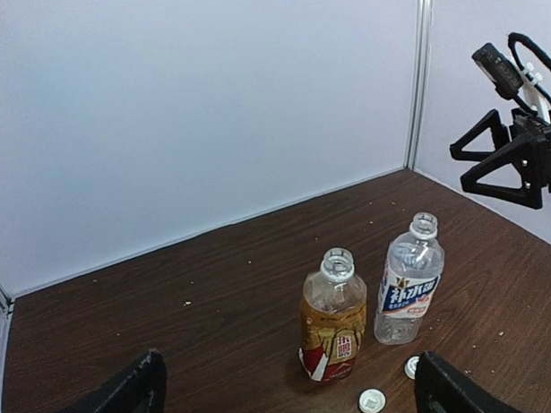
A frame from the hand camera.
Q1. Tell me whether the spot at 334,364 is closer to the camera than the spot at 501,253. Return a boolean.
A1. True

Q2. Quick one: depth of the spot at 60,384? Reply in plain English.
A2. Depth: 12.0 inches.

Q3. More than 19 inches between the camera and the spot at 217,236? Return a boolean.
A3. True

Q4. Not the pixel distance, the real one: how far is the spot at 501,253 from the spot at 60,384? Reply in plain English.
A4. Estimated: 32.7 inches.

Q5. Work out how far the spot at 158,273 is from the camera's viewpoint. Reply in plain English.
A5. I'd say 20.4 inches.

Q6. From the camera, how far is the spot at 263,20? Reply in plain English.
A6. About 20.5 inches from the camera.

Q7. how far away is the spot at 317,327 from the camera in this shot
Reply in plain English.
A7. Looks like 11.1 inches.

